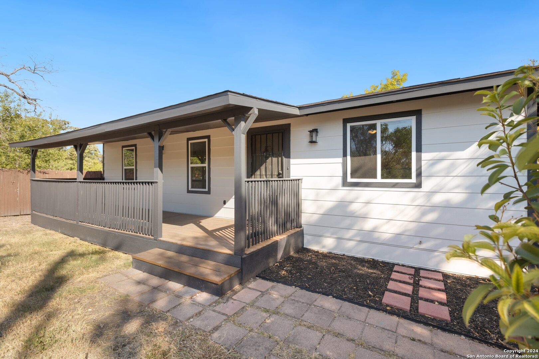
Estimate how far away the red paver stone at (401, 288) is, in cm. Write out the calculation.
Opposite edges: (387, 284), (412, 290)
Physical size ≈ 31.2 cm
Size in the image = √((412 - 387)² + (290 - 284)²) = 26 px
Focal length ≈ 250 px
Depth = focal length × physical size / size in the image = 250 × 31.2 / 26 = 300.0 cm
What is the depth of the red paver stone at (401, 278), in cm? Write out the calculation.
Opposite edges: (391, 275), (413, 280)
Physical size ≈ 31.2 cm
Size in the image = √((413 - 391)² + (280 - 275)²) = 23 px
Depth = focal length × physical size / size in the image = 250 × 31.2 / 23 = 339.1 cm
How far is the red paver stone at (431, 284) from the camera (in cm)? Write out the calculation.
Opposite edges: (419, 281), (444, 286)
Physical size ≈ 32.3 cm
Size in the image = √((444 - 419)² + (286 - 281)²) = 25 px
Depth = focal length × physical size / size in the image = 250 × 32.3 / 25 = 323.0 cm
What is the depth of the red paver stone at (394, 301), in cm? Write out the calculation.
Opposite edges: (383, 296), (410, 305)
Physical size ≈ 31.2 cm
Size in the image = √((410 - 383)² + (305 - 296)²) = 28 px
Depth = focal length × physical size / size in the image = 250 × 31.2 / 28 = 278.6 cm
